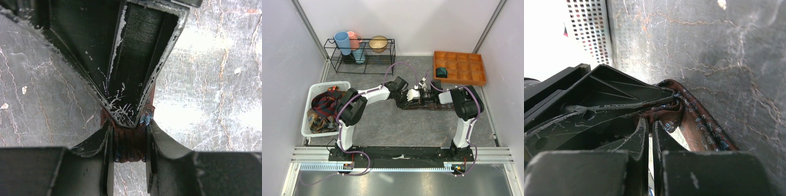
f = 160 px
<question>In terms of distance to the camera, which is greater: point (x=571, y=91) or point (x=628, y=133)?</question>
<answer>Point (x=628, y=133)</answer>
<question>In terms of distance to the camera, which is greater: point (x=759, y=105) or point (x=583, y=13)?</question>
<answer>Point (x=583, y=13)</answer>
<question>In terms of distance to the camera, which is greater: point (x=683, y=61) or point (x=532, y=30)?</question>
<answer>Point (x=532, y=30)</answer>
<question>Estimate the camera's range to point (x=766, y=90). Give it in inches.</question>
<answer>3 inches</answer>
<question>In three-dimensional space, how far apart are point (x=683, y=61) and point (x=532, y=30), in inches?</question>
<answer>27 inches</answer>
